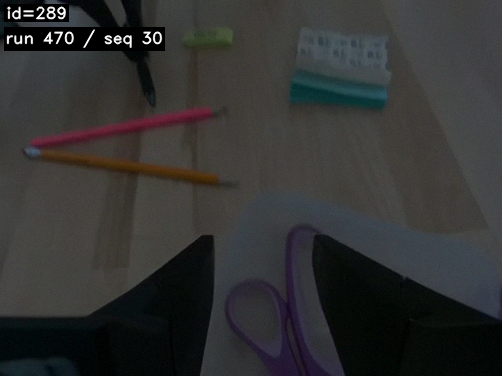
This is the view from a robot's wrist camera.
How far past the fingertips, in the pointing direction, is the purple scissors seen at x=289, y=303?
Approx. 6.7 cm.
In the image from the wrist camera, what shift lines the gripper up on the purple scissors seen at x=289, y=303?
Right 2.3 cm / down 7.7 cm.
